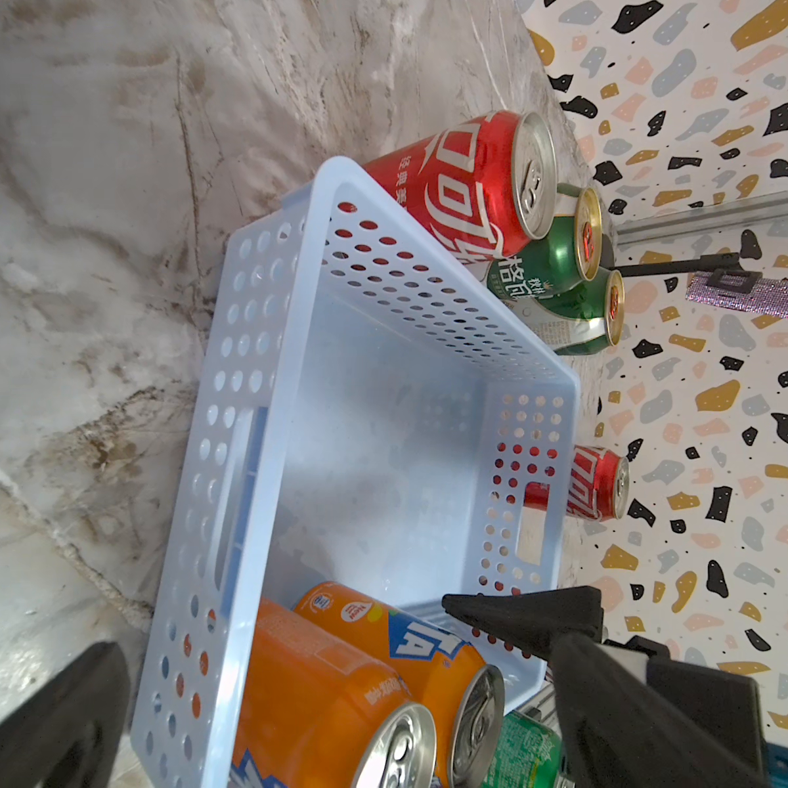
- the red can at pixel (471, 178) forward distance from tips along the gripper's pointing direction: 16.6 cm
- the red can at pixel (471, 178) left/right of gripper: right
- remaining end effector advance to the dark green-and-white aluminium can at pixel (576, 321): 25.8 cm
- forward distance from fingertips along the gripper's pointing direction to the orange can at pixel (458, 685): 6.1 cm
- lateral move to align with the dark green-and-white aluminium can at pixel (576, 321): 17.7 cm to the right
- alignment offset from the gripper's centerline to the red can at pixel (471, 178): 6.2 cm to the right / 8.5 cm up
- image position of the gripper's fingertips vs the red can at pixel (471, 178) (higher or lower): lower
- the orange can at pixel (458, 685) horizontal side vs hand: right
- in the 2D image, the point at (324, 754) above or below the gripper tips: below
